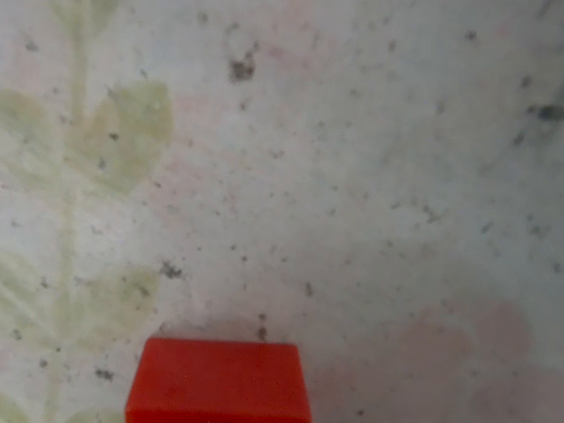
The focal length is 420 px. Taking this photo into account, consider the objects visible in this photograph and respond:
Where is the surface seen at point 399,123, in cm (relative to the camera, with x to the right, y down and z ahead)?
(1.9, -1.4, 7.7)

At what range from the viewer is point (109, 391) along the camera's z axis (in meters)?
0.088

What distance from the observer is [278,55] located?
0.072 m

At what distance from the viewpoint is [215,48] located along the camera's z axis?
0.232ft

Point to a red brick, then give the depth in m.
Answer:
(216, 386), 0.075 m

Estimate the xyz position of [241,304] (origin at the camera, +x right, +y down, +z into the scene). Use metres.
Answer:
(-0.009, 0.018, 0.085)

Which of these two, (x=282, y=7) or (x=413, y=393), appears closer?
(x=282, y=7)

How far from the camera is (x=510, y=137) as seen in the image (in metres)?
0.079

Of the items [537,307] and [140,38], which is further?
[537,307]

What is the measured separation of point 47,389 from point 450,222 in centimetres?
9.0

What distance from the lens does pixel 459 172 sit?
0.081 m

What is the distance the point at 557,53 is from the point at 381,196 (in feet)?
0.108

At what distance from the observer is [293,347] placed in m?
0.087

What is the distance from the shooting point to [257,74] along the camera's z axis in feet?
0.238

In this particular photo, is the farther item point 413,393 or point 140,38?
point 413,393

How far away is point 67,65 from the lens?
6.9 centimetres

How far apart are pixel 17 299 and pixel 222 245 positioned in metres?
0.045

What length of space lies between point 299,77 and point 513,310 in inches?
2.31
